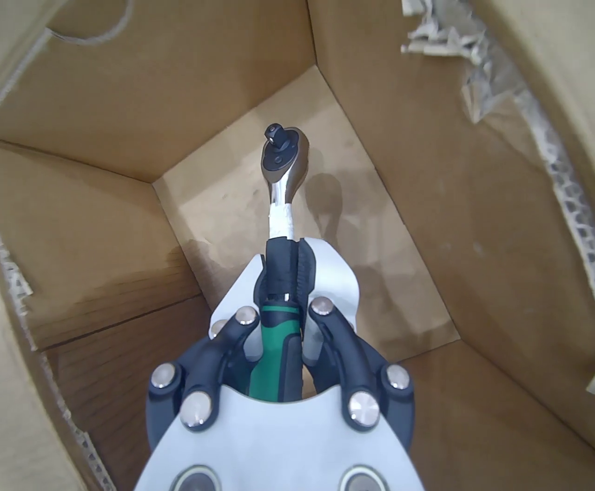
The distance from the camera to point (239, 150) minus the distance to the ratchet wrench at (281, 163) comes out to 9.2 centimeters.
The box walls at (140, 93) lie at roughly 14.6 centimeters from the camera.
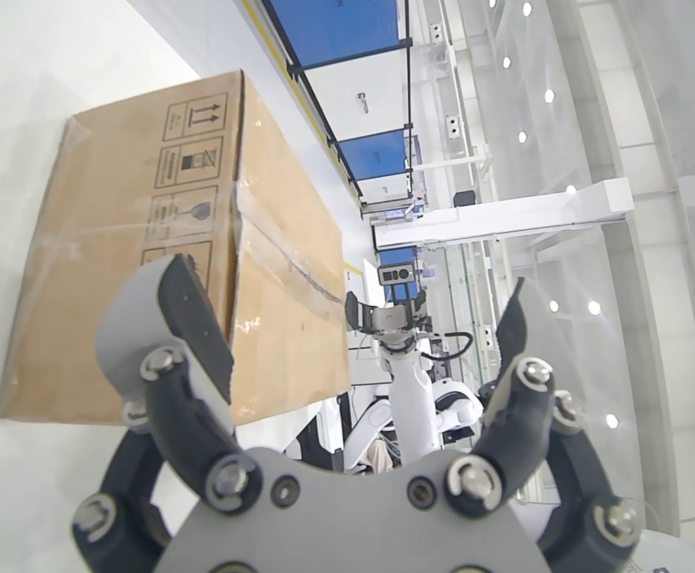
The distance from the camera to point (67, 544) minus the distance to the box at (183, 230) comes out to 3.4 centimeters.
Point (561, 125) lies at roughly 510.6 centimeters from the camera.
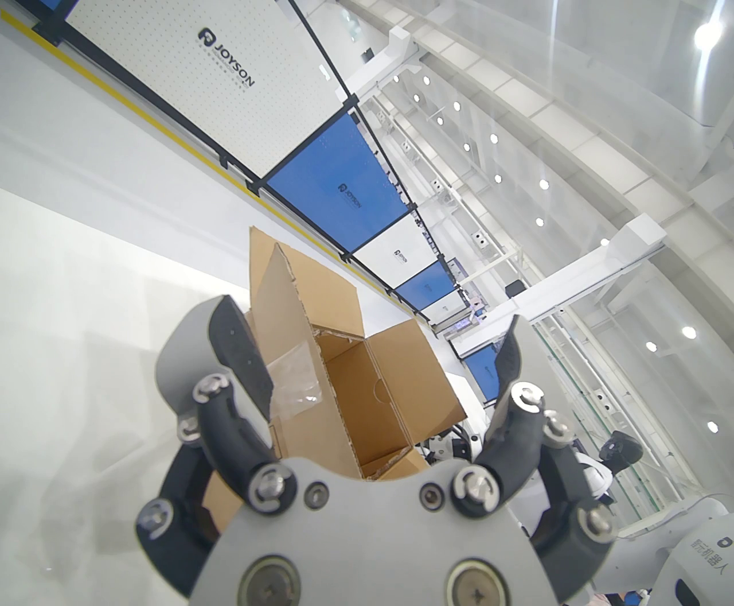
The distance from the camera to point (502, 230) minus the distance to the box at (356, 380) comes out to 629.8 centimeters.
Point (506, 109) lies at roughly 557.1 centimeters from the camera.
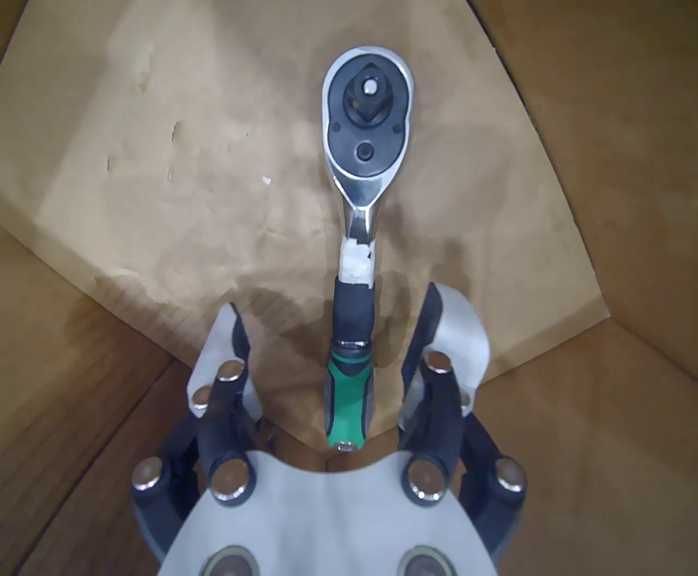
The box floor at (192, 163) lies at roughly 10.8 centimeters from the camera.
